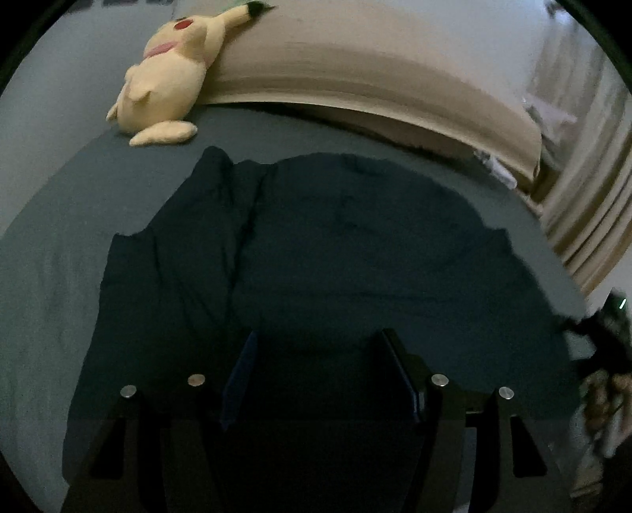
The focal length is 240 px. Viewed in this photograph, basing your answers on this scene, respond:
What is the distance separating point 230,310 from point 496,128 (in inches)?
28.17

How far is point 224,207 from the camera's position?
0.166m

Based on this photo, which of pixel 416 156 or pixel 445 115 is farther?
pixel 416 156

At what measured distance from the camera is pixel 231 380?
0.075 m

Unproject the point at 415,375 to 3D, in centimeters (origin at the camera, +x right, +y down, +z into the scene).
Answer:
(3.7, 3.9, 7.8)

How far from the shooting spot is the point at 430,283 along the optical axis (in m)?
0.156

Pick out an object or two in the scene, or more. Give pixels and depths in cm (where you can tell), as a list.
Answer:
- beige padded headboard [356, 67]: 37.0 cm
- grey-blue sheet [59, 245]
- yellow plush toy [166, 75]
- large dark navy garment [316, 245]: 15.8 cm

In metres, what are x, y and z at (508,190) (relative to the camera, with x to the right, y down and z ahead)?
(0.807, -0.337, 0.725)

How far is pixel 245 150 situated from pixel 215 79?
0.306 metres

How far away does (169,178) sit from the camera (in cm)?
23.0

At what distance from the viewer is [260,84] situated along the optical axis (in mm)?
408

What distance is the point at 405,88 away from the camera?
392 millimetres

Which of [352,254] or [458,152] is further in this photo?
[458,152]

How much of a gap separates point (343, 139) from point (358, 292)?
16.10 inches

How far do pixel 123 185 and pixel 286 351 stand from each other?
27.5 cm

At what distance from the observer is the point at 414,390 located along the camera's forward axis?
70 millimetres

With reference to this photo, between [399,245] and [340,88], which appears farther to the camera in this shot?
[340,88]

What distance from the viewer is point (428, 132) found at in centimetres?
49.4
